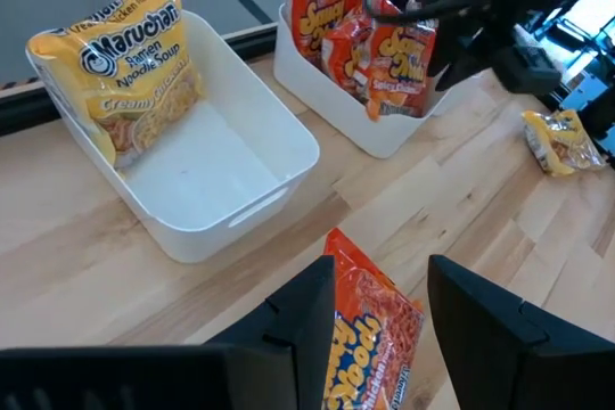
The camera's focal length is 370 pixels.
1. In a Ken Burns effect going from the yellow packet located at (x=123, y=79) to the orange packet located at (x=371, y=330), does the view drift left or right?
right
2. If the image is turned a quarter turn counterclockwise, does the yellow packet located at (x=123, y=79) end up higher or lower than the orange packet located at (x=371, y=330)?
lower
